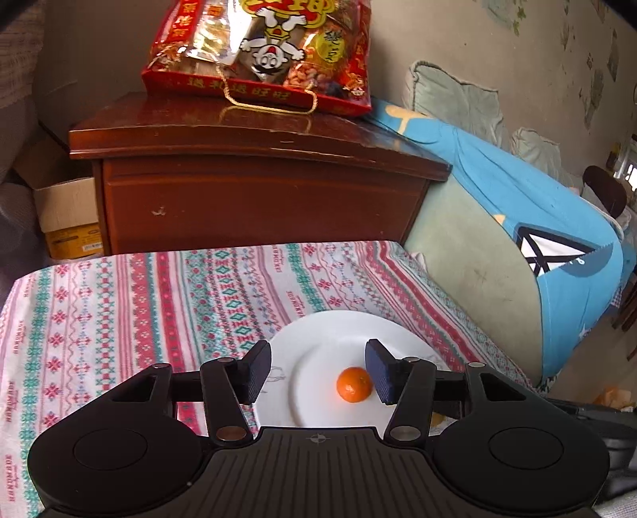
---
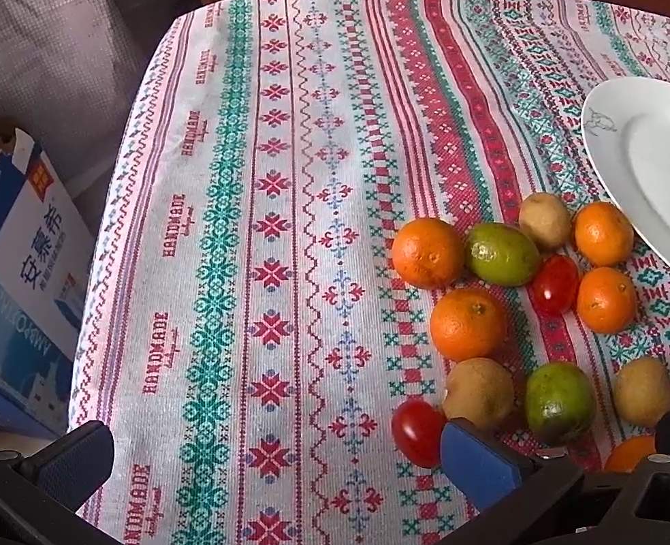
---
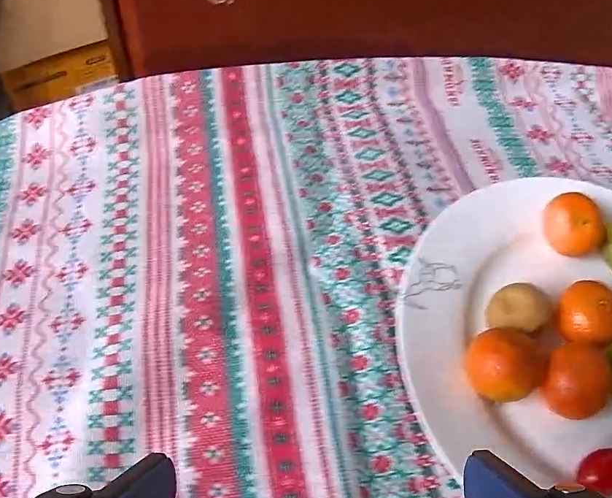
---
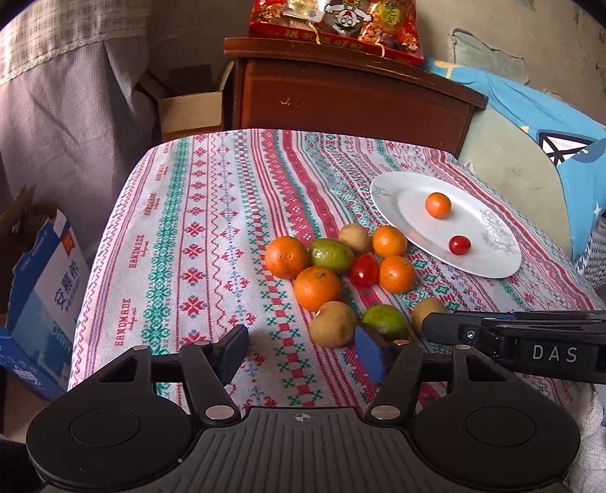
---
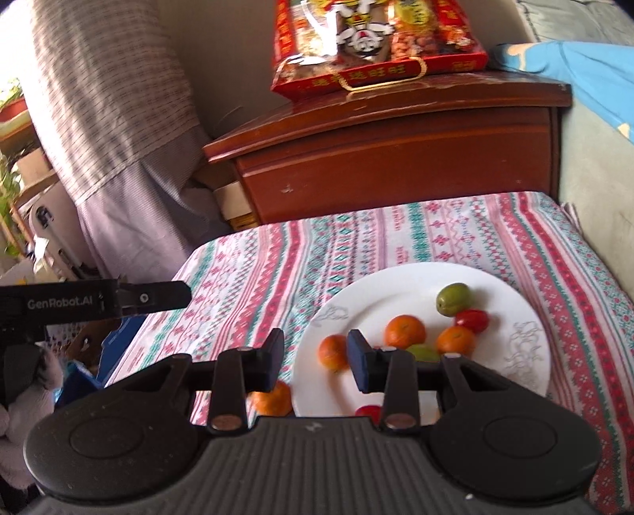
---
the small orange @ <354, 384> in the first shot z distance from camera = 23.5 cm
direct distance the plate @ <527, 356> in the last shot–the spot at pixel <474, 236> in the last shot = 17.1 cm
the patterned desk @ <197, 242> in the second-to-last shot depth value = 22.6 cm
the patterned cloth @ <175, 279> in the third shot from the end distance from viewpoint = 25.3 cm
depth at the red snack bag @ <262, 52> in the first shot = 36.1 cm
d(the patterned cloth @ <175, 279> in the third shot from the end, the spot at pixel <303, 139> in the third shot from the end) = 11.4 cm
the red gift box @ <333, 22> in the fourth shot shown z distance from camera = 43.8 cm
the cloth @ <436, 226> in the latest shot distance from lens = 33.5 cm
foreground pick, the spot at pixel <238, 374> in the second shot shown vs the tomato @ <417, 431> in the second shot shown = the tomato @ <417, 431> in the second shot shown
